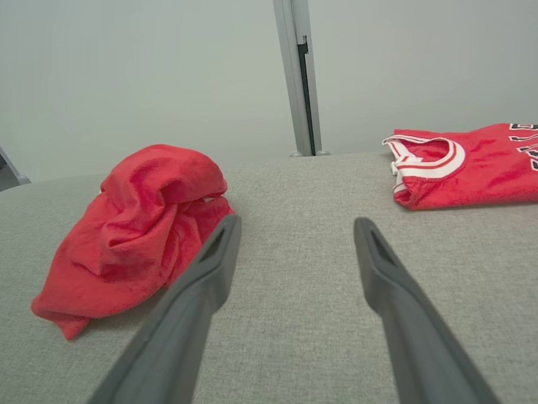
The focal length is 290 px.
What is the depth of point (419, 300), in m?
0.073
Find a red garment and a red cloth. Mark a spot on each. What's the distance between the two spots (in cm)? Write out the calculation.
Red garment: at (507, 162), depth ≈ 28.6 cm
Red cloth: at (128, 249), depth ≈ 17.9 cm
Difference in the image plane ≈ 32.8 cm
Depth difference = 28.6 - 17.9 = 10.7 cm
Straight-line distance = sqrt(difference in the image plane^2 + depth difference^2) = sqrt(32.8^2 + 10.7^2) = 34.5 cm
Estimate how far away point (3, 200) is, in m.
0.473
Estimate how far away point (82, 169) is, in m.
0.876
